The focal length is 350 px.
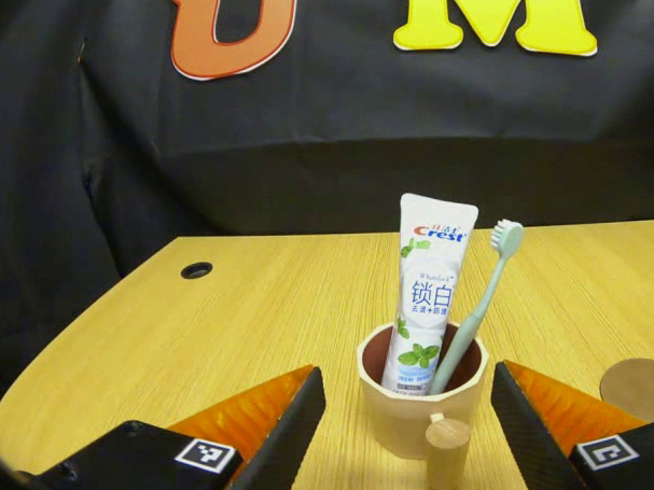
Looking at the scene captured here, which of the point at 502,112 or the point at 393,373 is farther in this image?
the point at 502,112

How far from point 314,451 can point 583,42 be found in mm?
704

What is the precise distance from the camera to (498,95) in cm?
42.9

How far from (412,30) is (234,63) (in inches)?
11.92

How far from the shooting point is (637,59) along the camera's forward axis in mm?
318

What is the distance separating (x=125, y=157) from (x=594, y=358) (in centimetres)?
84.8

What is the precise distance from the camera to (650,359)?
197 millimetres

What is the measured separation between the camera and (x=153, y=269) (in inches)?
20.50

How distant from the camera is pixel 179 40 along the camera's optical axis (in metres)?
0.507

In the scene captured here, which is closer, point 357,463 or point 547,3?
point 357,463

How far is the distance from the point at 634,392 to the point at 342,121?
1.777 ft

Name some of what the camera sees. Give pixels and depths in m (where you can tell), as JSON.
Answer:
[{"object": "cup", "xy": [417, 410], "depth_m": 0.153}, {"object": "desktop", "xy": [245, 308], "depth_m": 0.403}, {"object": "toothpaste", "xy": [429, 292], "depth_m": 0.169}, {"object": "coaster", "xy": [643, 388], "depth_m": 0.173}, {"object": "toothbrush", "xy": [482, 308]}]

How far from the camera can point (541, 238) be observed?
46.0 cm

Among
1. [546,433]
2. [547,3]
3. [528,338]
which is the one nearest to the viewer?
[546,433]

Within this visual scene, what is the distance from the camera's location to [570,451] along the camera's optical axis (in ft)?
0.198

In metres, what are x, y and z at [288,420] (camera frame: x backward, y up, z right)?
(-0.103, -0.067, -0.017)

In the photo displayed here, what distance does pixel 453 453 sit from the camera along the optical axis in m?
0.117

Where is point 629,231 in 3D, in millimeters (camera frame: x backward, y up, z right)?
(-425, 24, 516)
